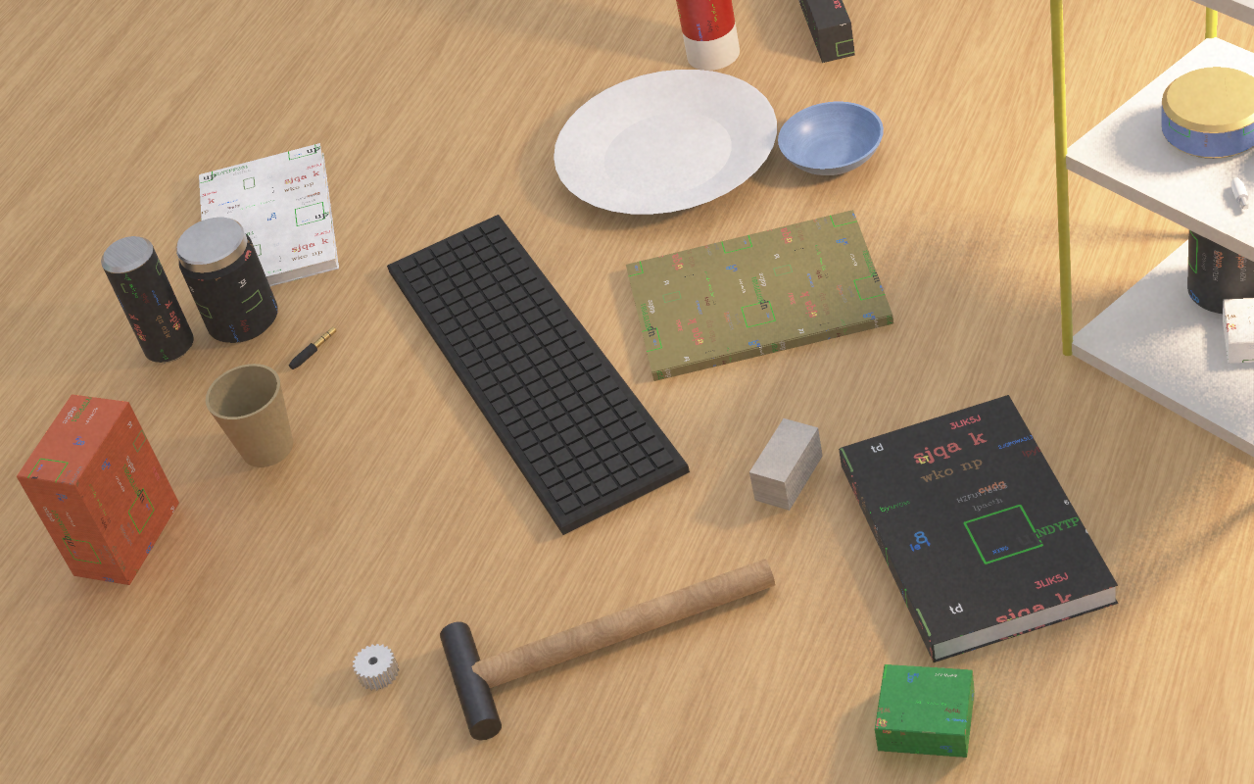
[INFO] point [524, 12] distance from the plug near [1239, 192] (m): 1.0
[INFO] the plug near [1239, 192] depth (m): 1.6
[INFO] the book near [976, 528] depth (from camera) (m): 1.7
